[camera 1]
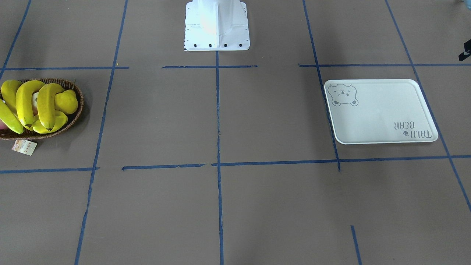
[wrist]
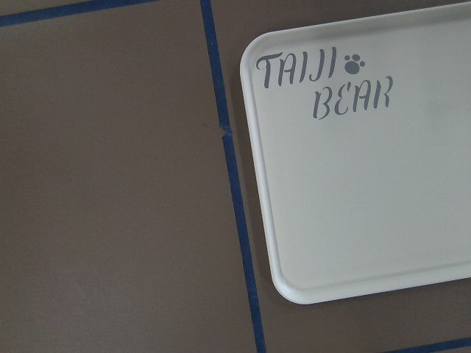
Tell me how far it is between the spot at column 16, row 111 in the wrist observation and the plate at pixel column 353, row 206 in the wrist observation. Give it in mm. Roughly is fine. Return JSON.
{"answer_mm": 344}
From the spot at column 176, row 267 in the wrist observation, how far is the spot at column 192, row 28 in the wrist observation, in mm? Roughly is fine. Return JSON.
{"answer_mm": 236}
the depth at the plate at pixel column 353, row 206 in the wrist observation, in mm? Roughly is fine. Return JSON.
{"answer_mm": 344}
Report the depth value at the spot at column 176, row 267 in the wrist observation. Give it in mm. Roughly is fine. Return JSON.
{"answer_mm": 349}
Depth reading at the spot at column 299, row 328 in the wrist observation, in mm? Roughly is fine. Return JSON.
{"answer_mm": 357}
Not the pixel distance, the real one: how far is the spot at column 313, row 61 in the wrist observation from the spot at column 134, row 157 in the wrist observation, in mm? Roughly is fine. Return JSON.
{"answer_mm": 197}
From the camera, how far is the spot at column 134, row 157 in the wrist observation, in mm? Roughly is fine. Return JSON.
{"answer_mm": 338}
